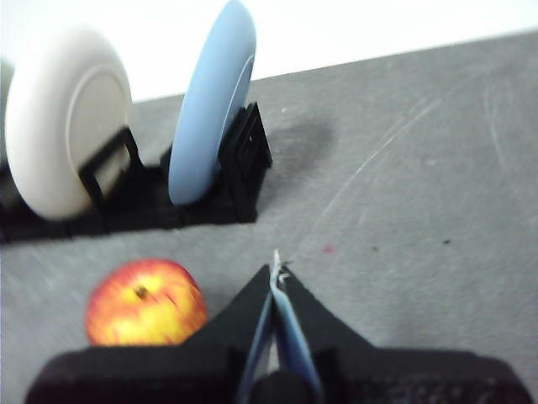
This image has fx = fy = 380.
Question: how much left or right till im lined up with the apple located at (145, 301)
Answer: left: 77 mm

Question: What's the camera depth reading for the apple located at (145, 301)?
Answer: 224 mm

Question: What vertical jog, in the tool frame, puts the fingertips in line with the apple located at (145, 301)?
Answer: down: 64 mm

